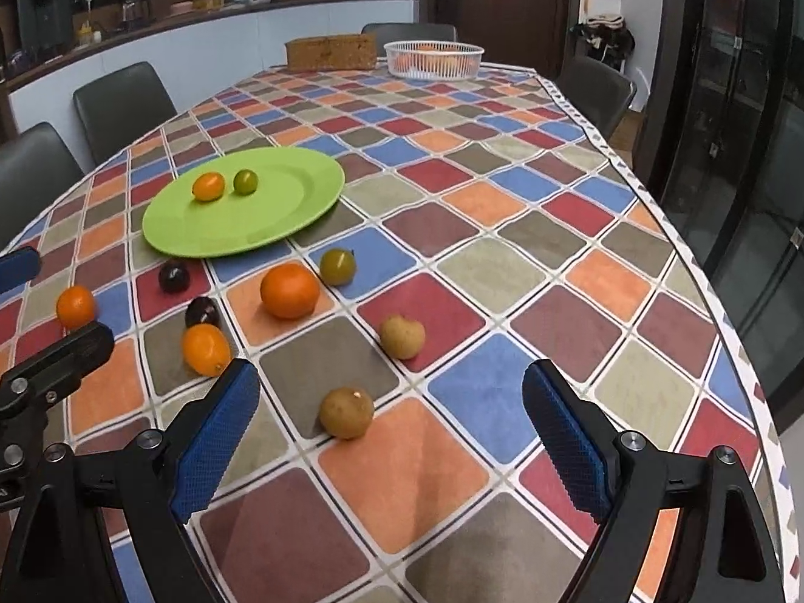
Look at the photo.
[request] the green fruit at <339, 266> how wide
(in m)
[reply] 0.028 m
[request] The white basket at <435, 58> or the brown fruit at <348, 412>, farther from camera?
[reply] The white basket
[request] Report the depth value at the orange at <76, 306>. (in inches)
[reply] 8.7 in
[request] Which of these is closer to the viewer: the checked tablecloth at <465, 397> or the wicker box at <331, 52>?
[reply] The checked tablecloth
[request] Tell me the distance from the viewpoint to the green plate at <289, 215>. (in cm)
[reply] 34.1 cm
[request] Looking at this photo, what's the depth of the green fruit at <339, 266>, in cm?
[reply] 26.8 cm
